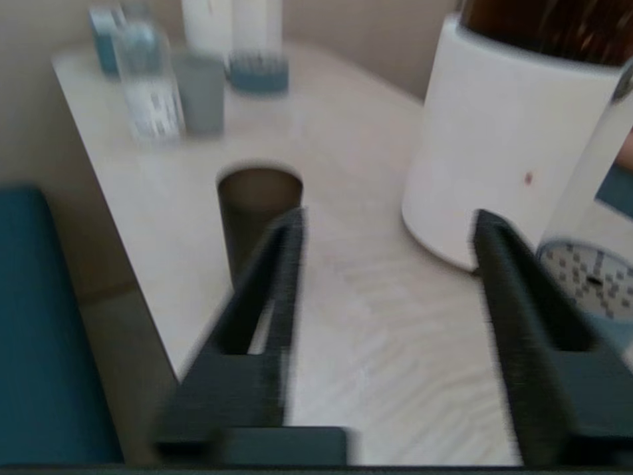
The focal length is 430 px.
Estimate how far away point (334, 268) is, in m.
0.490
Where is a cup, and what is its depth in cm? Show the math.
Location: (201, 70)
Opposite edges: (199, 54), (199, 135)
Size in pixels = 135 − 54 = 81 px
Physical size ≈ 12.3 cm
Depth = focal length × physical size / size in pixels = 430 × 12.3 / 81 = 65.3 cm
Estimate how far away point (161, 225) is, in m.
0.516
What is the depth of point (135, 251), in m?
0.475
